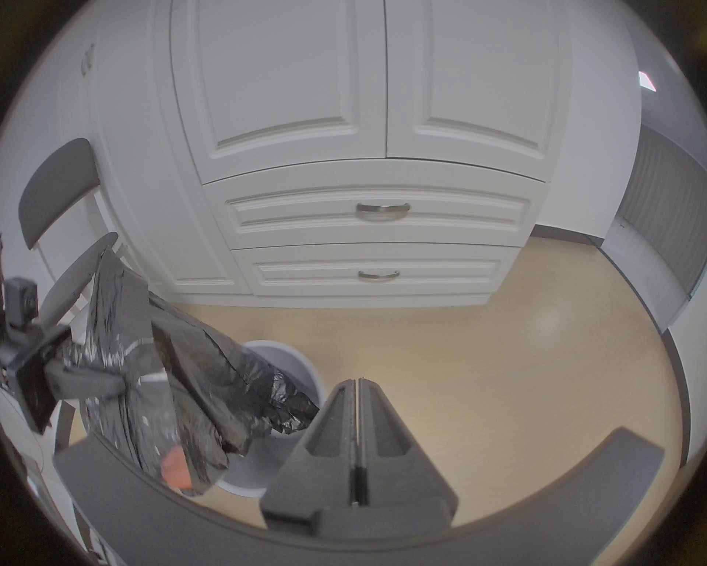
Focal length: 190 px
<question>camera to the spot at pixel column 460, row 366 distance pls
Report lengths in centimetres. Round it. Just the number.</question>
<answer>46</answer>
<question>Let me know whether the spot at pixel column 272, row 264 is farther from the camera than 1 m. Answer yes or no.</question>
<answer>No.</answer>
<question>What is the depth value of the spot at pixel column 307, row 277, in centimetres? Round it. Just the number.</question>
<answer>53</answer>
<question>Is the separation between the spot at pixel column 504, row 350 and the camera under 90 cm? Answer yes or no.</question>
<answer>Yes.</answer>
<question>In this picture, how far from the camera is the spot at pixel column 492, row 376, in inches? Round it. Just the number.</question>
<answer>17</answer>
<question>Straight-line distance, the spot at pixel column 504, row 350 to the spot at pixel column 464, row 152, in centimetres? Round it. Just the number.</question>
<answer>56</answer>
